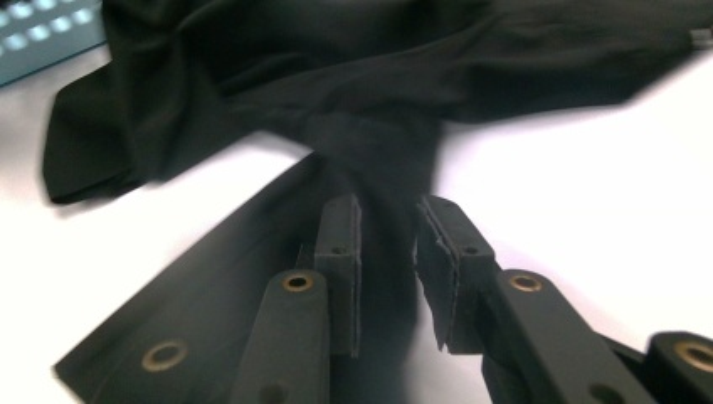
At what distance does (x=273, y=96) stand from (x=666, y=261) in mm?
212

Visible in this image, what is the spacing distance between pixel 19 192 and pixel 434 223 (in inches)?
9.26

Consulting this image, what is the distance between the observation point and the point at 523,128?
0.208m

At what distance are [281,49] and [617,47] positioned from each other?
0.646 feet

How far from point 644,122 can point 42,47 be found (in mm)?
392

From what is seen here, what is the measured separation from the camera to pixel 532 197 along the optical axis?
18.0 centimetres

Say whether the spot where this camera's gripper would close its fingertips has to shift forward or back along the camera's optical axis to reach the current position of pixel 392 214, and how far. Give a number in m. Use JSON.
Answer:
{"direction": "forward", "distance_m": 0.050}

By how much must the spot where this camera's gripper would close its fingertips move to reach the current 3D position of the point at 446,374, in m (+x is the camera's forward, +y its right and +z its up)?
(0.023, 0.025, -0.058)

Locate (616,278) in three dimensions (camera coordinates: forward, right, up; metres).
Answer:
(0.154, 0.111, -0.033)

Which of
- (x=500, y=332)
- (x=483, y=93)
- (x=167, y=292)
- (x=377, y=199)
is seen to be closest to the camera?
(x=500, y=332)

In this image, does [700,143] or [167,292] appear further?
[700,143]

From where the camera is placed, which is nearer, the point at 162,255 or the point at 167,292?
the point at 167,292

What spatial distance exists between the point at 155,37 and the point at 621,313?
265 mm

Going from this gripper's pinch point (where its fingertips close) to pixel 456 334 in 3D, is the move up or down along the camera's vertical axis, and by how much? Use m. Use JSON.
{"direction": "down", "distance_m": 0.021}

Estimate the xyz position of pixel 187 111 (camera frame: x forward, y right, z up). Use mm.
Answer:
(204, -94, 50)

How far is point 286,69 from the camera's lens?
0.732 feet

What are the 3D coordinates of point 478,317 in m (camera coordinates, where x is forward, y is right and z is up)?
(0.074, 0.025, -0.023)

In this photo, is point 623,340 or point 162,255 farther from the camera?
point 162,255

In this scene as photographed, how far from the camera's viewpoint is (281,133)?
0.206 metres

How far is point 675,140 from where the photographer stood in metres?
0.196

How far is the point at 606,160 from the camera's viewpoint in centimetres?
19.1

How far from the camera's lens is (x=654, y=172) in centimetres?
18.4

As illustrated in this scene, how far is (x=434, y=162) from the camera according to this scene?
19.3 cm

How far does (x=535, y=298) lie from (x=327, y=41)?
7.99 inches

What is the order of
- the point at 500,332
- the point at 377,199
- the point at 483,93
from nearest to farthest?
the point at 500,332 → the point at 377,199 → the point at 483,93

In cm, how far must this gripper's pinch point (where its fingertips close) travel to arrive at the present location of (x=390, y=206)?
5.4

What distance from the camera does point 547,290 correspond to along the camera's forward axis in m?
0.067
